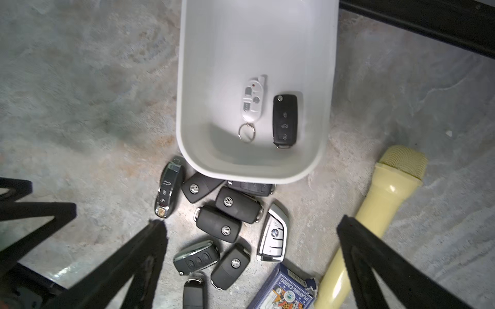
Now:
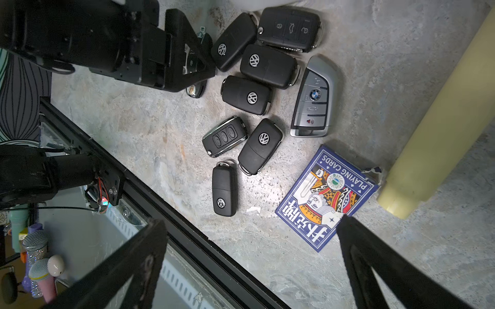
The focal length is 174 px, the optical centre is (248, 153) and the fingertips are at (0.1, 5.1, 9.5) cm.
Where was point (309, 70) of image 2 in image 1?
[270, 214]
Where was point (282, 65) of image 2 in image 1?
[251, 209]
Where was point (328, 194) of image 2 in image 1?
[284, 305]
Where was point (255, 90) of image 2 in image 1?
[229, 225]
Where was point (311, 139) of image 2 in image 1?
[271, 261]
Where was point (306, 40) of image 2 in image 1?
[266, 191]
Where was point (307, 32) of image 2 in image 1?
[266, 187]
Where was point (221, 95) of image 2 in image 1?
[196, 222]
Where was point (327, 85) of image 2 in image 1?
[282, 227]
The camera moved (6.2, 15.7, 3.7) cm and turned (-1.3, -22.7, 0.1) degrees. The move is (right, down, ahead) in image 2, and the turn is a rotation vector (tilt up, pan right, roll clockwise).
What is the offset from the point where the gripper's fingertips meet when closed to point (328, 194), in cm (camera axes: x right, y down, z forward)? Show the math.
Match in image 1: (284, 305)
Lens distortion: small, but non-square pixels can throw off triangulation
Estimated depth: about 17.2 cm
Right of the camera: about 7.8 cm
Down from the camera: about 3.8 cm
Offset = (right, down, depth) - fingertips = (7.8, 3.8, 17.2) - (0.1, 5.1, 9.5) = (7.7, -1.3, 7.7) cm
Between the fingers? no
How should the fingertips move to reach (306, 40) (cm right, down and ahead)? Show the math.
Match in image 1: (266, 191)
Lens distortion: small
Corrected for the turn = (266, 191) rotated by (1.3, 22.7, -0.1) degrees = (343, 191)
Shift in y = 191 - 40 = 151 px
Pixels from centre = 191 - 153 = 38 px
Depth = (focal length * move down - pixels from centre * move ahead) / shift = (174 * 15.7 - 38 * 3.7) / 151 = (2731.8 - 140.6) / 151 = 2591.2 / 151 = 17.2 cm
Right of the camera: about 5.7 cm
Down from the camera: about -10.4 cm
Offset = (right, down, depth) - fingertips = (5.7, -10.4, 17.2) - (0.1, 5.1, 9.5) = (5.6, -15.5, 7.7) cm
Between the fingers? no
